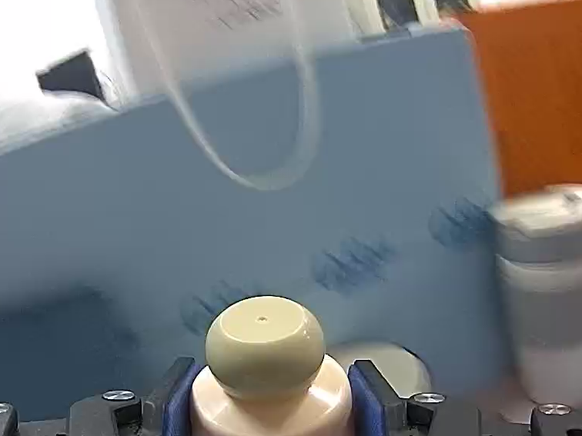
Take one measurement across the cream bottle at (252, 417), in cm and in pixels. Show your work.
Real size: about 3.2 cm
Endpoints: (191, 424), (352, 408)
Size in the image = sqrt((352 - 191)^2 + (424 - 408)^2) = 162 px
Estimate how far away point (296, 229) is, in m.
0.355
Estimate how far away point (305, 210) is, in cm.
35.4
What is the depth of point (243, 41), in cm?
34.9
